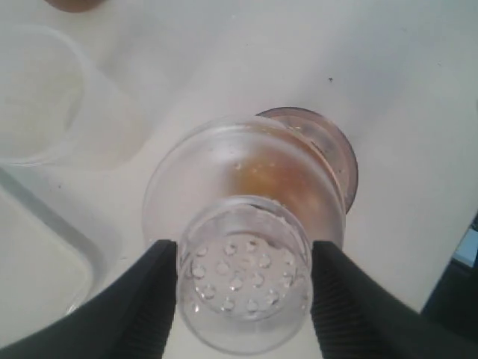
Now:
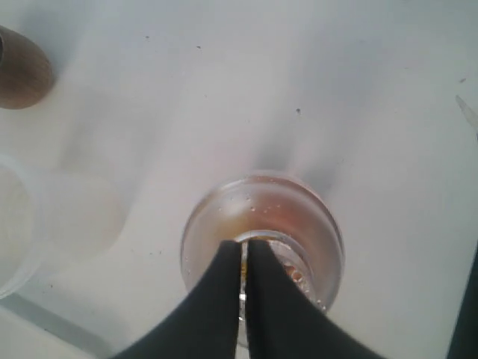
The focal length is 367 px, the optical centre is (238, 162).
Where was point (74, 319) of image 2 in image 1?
[74, 222]
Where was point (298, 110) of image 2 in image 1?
[330, 79]
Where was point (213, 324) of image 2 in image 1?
on the gripper
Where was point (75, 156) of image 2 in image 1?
[109, 71]
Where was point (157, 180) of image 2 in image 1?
[182, 112]
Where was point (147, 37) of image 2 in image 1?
out of view
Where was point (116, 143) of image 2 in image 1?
[151, 69]
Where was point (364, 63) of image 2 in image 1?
[400, 51]
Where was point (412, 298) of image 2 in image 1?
[391, 271]
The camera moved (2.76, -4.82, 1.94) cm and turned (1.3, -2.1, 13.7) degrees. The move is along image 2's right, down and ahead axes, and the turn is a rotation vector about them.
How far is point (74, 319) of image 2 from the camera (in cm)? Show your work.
Match in image 1: (74, 222)
Lens distortion: small
With the camera's turn undone = (74, 222) rotated by (-1.3, 2.1, -13.7) degrees = (109, 265)
Parallax in y = 265 − 319 = -54 px
Pixels from centre = 265 − 162 = 103 px
Depth = (focal length × move down − pixels from centre × move ahead) / parallax = (367 × (-4.82) − 103 × 1.94) / (-54) = (-1768.94 − 199.82) / (-54) = -1968.76 / (-54) = 36.5 cm
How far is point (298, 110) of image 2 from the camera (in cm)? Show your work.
Match in image 1: (330, 79)
Lens distortion: small
With the camera's turn undone = (330, 79) rotated by (-1.3, 2.1, -13.7) degrees = (322, 66)
Parallax in y = 66 − 110 = -44 px
Pixels from centre = 66 − 162 = -96 px
Depth = (focal length × move down − pixels from centre × move ahead) / parallax = (367 × (-4.82) − (-96) × 1.94) / (-44) = (-1768.94 − (-186.24)) / (-44) = -1582.7 / (-44) = 36.0 cm
